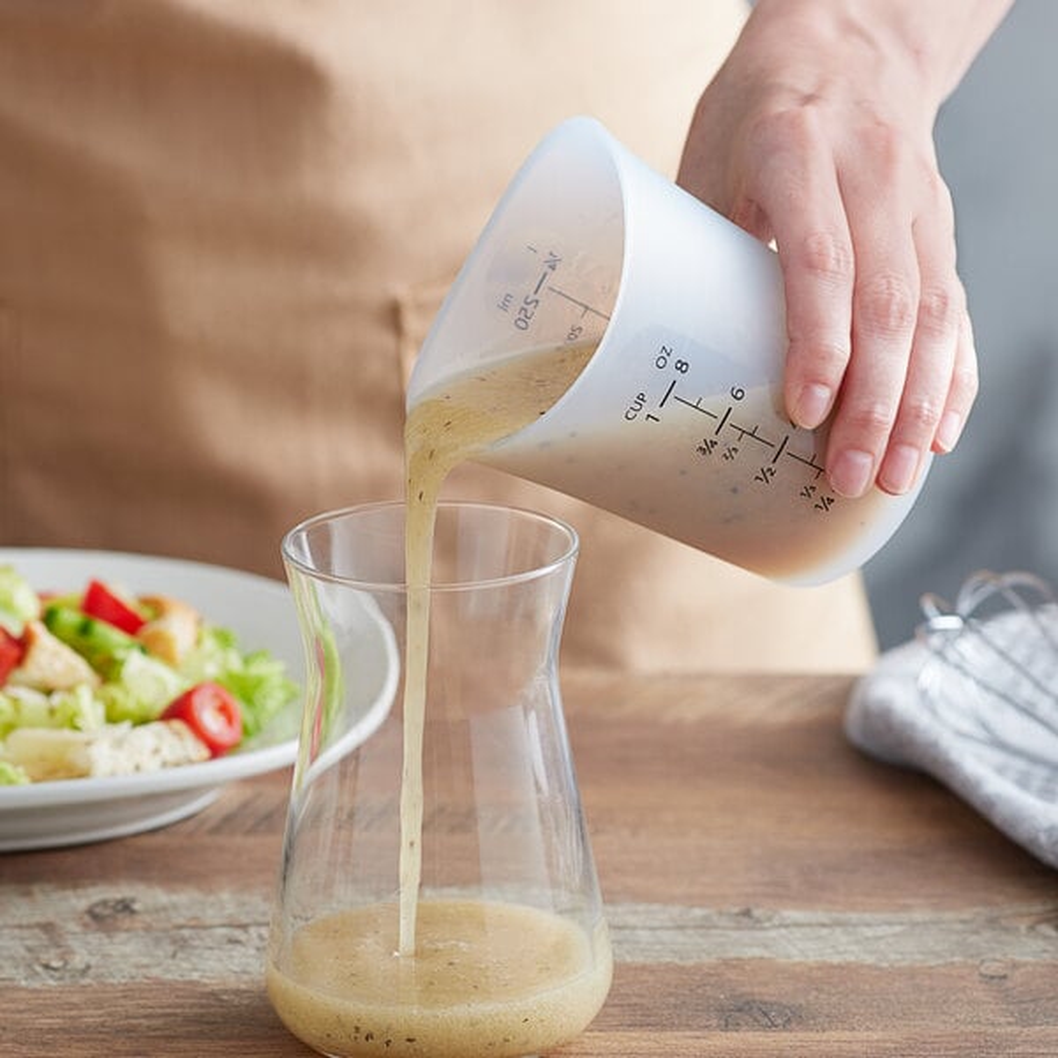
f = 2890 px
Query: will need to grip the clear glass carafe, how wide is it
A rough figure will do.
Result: Just about 71 mm.
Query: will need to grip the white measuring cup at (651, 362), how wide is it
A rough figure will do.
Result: Just about 85 mm.
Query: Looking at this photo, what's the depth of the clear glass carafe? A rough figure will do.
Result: The depth is 709 mm.
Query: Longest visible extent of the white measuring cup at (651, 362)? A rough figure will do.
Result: close to 128 mm
